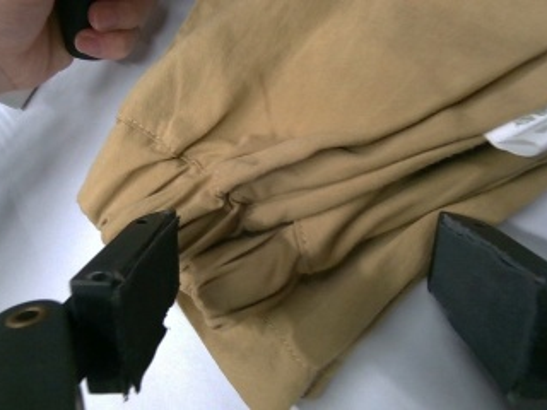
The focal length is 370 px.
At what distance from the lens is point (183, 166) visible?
0.423ft

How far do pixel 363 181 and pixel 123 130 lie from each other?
8.7 centimetres

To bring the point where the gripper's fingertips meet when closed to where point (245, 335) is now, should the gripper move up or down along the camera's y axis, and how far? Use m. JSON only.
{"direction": "down", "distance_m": 0.028}

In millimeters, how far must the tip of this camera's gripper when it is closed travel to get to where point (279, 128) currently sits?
34

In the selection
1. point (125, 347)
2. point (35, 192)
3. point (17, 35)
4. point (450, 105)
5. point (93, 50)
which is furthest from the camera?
point (35, 192)

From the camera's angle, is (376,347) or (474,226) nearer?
(474,226)

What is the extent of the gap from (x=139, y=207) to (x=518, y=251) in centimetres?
9.1

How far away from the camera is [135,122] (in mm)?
133

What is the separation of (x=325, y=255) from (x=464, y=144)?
4.4 centimetres

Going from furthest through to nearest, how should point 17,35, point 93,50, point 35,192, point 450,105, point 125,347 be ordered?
point 35,192 > point 93,50 > point 17,35 > point 450,105 > point 125,347

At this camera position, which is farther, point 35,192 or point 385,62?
point 35,192

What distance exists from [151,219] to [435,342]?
3.16 inches

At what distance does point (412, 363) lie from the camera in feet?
0.329

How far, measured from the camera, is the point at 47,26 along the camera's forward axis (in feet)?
0.633

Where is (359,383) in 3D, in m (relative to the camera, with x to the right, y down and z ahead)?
(0.024, 0.051, 0.105)

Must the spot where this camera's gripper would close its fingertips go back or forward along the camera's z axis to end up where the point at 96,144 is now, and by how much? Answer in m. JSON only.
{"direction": "forward", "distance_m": 0.099}

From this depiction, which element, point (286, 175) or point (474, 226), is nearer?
point (474, 226)

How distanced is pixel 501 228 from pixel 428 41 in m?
0.053

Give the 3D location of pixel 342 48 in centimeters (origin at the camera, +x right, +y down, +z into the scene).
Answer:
(2.2, -5.0, 11.8)

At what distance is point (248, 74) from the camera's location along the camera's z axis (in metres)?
0.129

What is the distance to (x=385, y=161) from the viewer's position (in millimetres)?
92

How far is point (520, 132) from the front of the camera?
0.261 feet

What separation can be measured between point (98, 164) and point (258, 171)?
0.070 metres

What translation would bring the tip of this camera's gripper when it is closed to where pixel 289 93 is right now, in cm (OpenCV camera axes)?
(-0.2, -4.4, 1.3)

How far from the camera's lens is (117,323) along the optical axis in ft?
0.210

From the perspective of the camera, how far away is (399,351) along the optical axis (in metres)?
0.103

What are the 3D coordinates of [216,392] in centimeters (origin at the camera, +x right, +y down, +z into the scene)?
(-2.0, 6.4, 12.6)
